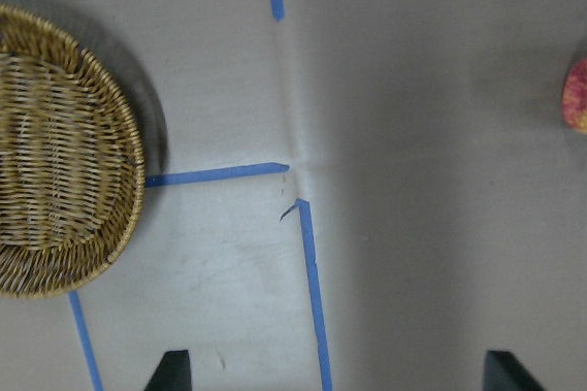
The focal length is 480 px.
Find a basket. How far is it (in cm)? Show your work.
Pixel: (47, 117)
Endpoints: (49, 23), (49, 295)
Size in pixels = 295 − 23 = 272 px
True size ≈ 22.7 cm
Depth = focal length × true size ÷ size in pixels = 480 × 22.7 ÷ 272 = 40.1 cm
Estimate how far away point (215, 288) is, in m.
0.46
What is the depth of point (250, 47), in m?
0.39
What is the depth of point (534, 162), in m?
0.40
